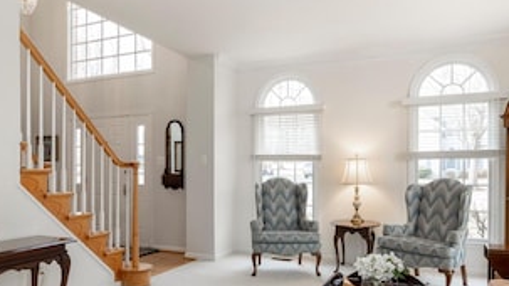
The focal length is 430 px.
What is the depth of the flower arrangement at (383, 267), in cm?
262.5
